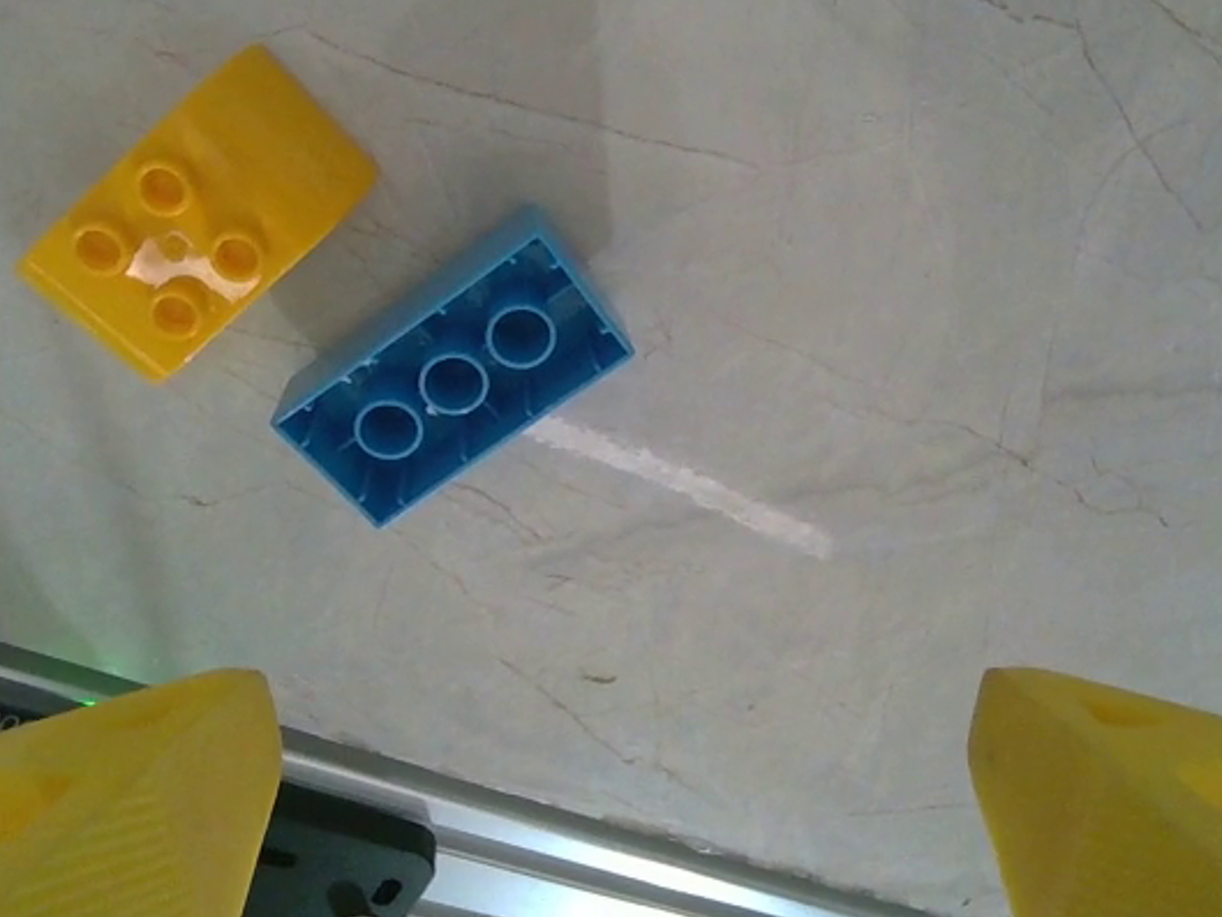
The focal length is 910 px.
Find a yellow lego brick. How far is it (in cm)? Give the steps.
Location: (248, 174)
Edge pixels: (89, 327), (317, 107)
Size in pixels = sqrt((317 - 89)**2 + (327 - 107)**2) = 317 px
Physical size ~ 5.8 cm
Depth = focal length * physical size / size in pixels = 910 * 5.8 / 317 = 16.6 cm
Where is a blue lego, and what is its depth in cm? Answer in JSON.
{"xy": [509, 329], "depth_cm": 17.4}
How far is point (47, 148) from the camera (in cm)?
16.7
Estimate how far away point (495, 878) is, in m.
0.266
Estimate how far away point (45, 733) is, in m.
0.074
